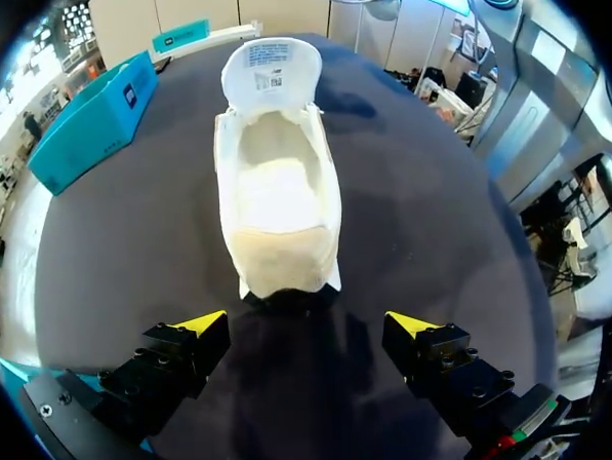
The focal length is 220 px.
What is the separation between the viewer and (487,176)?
0.291 meters

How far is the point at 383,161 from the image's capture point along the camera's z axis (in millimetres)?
281

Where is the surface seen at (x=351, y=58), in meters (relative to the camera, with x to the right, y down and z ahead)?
(0.135, -0.521, 0.494)

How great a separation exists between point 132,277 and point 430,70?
282.4cm

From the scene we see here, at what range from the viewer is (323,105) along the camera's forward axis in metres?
0.341

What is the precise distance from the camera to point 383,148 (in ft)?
0.967

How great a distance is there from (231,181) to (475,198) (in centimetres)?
34.1

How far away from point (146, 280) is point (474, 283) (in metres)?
0.390

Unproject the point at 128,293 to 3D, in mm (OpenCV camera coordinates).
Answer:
(-210, 73, 184)

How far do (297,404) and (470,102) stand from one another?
265.1cm

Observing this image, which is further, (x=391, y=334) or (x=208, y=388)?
(x=208, y=388)

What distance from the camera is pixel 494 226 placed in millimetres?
241

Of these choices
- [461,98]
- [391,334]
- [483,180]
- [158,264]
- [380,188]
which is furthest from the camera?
[461,98]

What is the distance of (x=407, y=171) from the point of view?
0.275 metres

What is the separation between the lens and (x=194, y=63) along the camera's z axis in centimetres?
50.3

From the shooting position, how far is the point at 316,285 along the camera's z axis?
116 millimetres

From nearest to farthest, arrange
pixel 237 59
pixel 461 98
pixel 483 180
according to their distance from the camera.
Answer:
1. pixel 237 59
2. pixel 483 180
3. pixel 461 98

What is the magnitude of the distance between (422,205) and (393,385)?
0.214m

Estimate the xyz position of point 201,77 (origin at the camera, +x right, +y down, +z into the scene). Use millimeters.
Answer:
(-280, -409, 425)

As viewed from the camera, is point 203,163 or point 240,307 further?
point 203,163

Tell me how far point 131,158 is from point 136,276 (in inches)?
9.25

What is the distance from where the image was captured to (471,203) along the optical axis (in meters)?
0.258

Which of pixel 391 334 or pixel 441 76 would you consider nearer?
pixel 391 334
